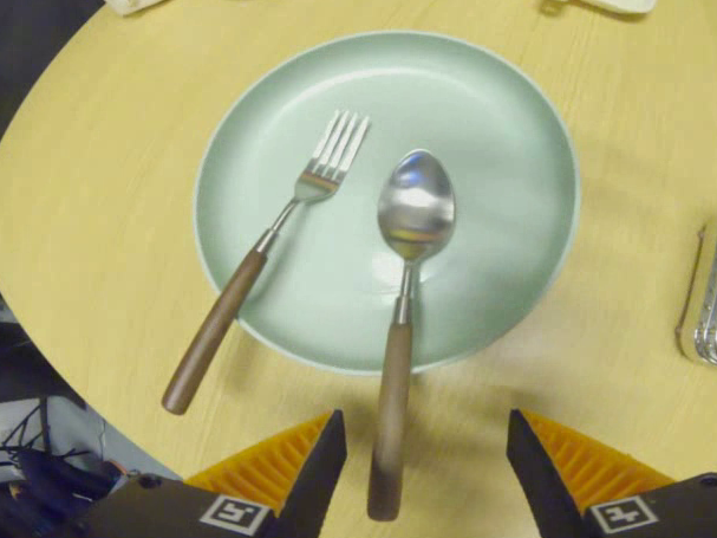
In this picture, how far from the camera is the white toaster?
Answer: I can't find the white toaster in this picture.
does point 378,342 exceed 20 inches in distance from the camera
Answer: nope
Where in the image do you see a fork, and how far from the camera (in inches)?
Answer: 268,244, 7.4 inches
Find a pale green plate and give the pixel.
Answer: 488,137
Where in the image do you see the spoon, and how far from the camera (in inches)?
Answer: 408,291, 7.0 inches
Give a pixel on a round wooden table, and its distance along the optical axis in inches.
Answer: 122,173, 10.0 inches
